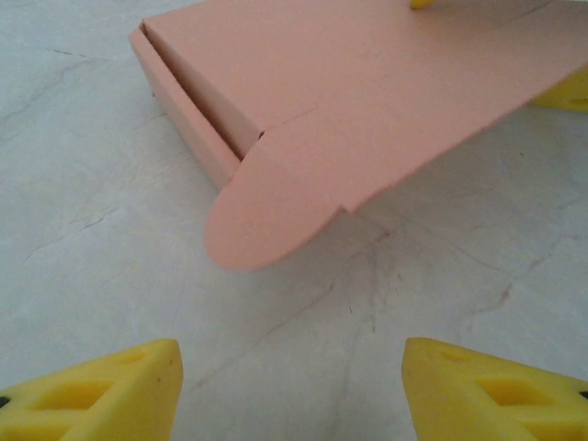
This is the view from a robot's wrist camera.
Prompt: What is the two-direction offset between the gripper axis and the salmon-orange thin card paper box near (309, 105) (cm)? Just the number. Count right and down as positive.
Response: 0.6, -5.6

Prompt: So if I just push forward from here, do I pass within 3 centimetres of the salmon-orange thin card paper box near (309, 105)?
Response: no

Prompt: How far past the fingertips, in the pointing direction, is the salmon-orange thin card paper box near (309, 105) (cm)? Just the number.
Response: 4.6

